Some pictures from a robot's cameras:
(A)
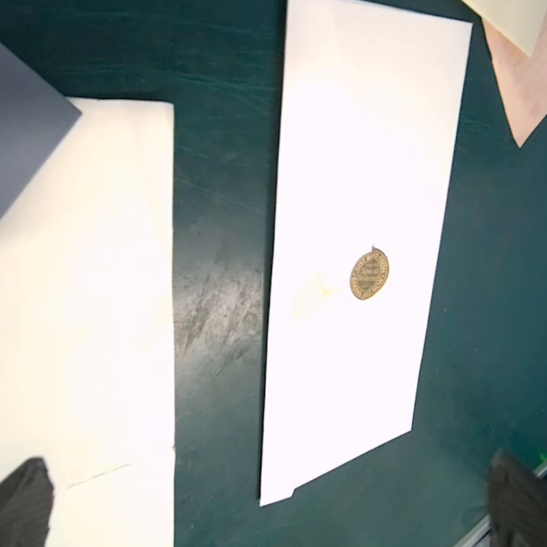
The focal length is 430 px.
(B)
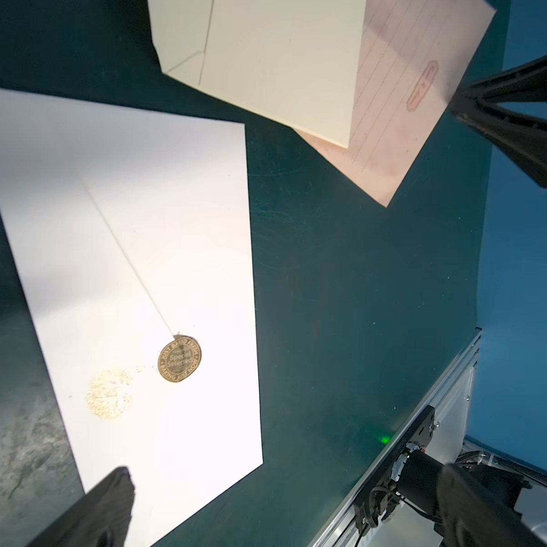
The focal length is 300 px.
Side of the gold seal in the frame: left.
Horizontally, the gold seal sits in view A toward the right.
